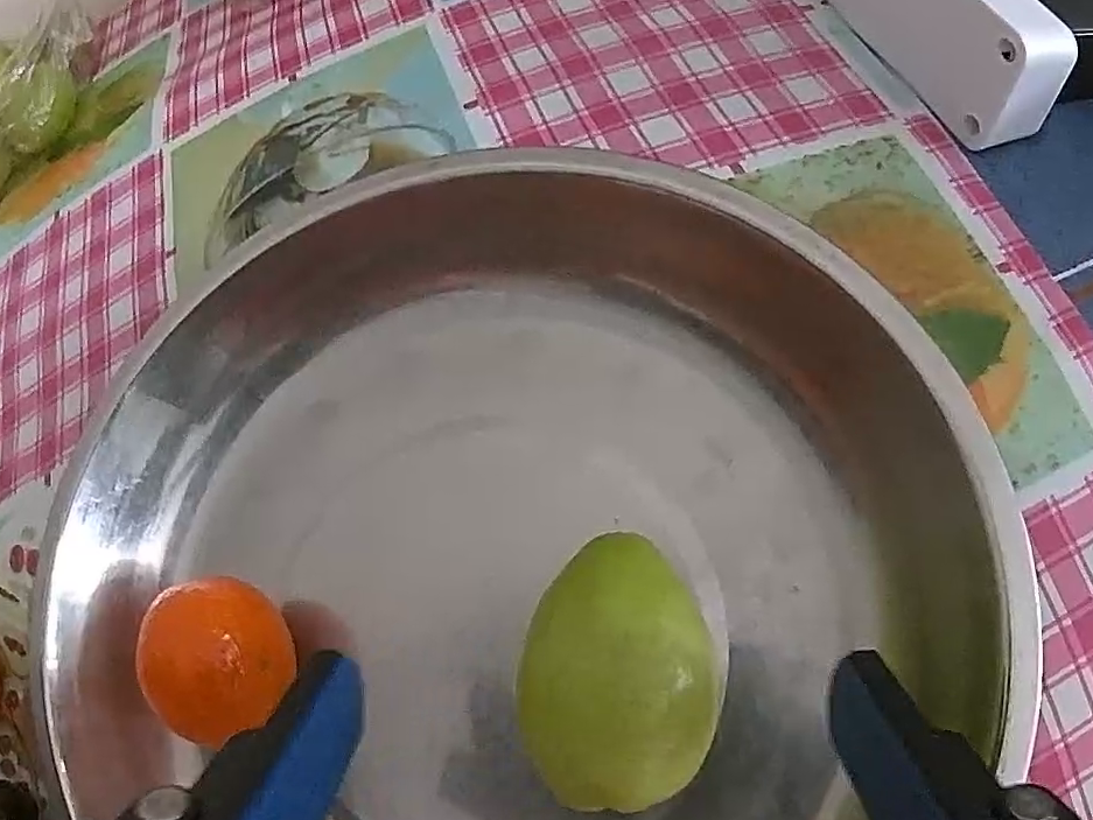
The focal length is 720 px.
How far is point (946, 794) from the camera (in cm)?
7.0
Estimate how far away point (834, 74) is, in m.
0.205
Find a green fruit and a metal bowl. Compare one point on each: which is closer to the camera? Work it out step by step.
Green fruit: at (616, 681), depth ≈ 12.3 cm
Metal bowl: at (487, 361), depth ≈ 18.3 cm
Comparison: 12.3 < 18.3
Answer: green fruit
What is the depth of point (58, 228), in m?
0.232
